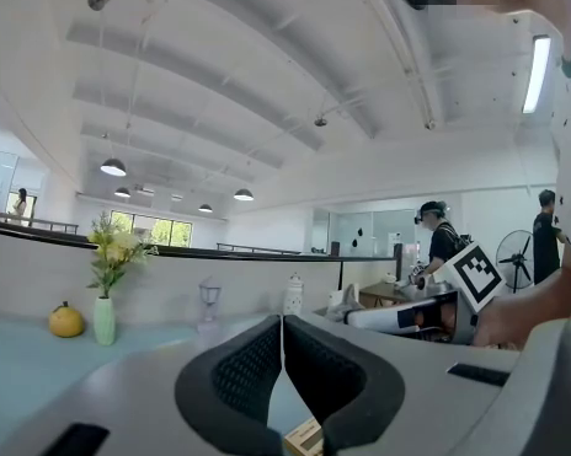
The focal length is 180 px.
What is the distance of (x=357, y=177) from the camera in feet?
12.63

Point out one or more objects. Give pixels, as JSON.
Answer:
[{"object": "calculator", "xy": [307, 440]}]

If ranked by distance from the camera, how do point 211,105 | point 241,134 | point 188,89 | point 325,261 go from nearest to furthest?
point 325,261 → point 188,89 → point 211,105 → point 241,134

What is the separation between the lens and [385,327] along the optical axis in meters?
0.16

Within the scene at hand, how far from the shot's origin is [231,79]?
2542 mm

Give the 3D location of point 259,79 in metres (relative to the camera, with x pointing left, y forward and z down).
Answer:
(0.415, 2.542, -2.458)

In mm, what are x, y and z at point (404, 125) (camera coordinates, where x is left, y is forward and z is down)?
(-2388, 3086, -2020)

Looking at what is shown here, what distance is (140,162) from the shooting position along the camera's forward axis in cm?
438.0

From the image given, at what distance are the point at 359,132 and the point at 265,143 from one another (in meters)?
2.17

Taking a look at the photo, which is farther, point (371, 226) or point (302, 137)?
point (371, 226)

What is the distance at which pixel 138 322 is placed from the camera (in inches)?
18.19

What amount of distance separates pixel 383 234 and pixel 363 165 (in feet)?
5.91

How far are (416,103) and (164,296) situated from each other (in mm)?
3721

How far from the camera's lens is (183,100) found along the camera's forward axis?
9.335ft

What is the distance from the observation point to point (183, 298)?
57.8 cm

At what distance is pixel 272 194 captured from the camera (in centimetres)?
542.2

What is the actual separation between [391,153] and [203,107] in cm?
391.8

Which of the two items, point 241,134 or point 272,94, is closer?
point 272,94
